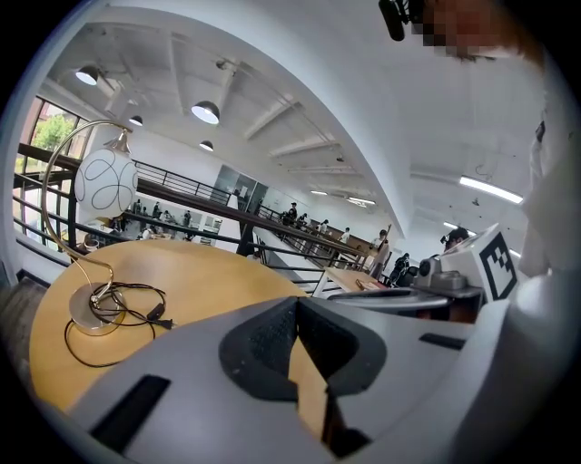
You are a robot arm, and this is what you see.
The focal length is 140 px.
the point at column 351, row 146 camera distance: 139 cm.
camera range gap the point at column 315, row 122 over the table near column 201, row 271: 219 cm.
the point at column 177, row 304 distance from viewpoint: 30 cm.
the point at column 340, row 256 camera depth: 331 cm.
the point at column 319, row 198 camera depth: 608 cm.
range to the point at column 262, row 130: 408 cm.
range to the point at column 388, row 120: 156 cm.
